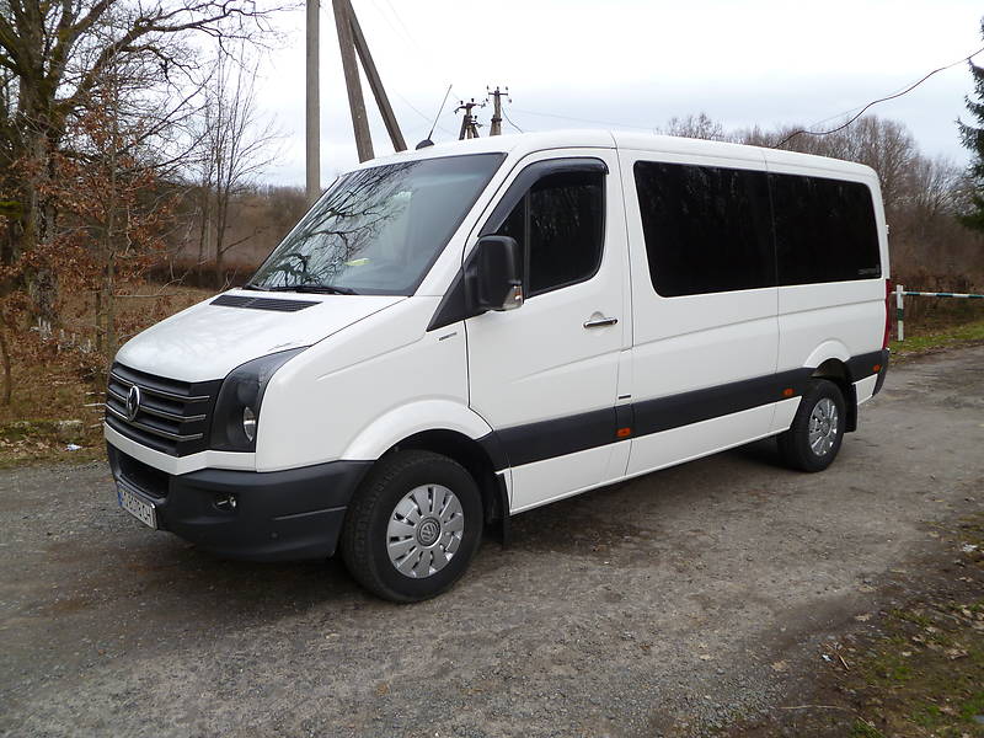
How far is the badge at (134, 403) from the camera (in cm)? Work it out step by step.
Endpoints: (134, 385), (132, 420)
Actual span: about 16.3 cm
Span in pixels = sqrt((134 - 132)^2 + (420 - 385)^2) = 35 px
Focal length: about 800 px
Depth = focal length * actual span / span in pixels = 800 * 16.3 / 35 = 372.6 cm
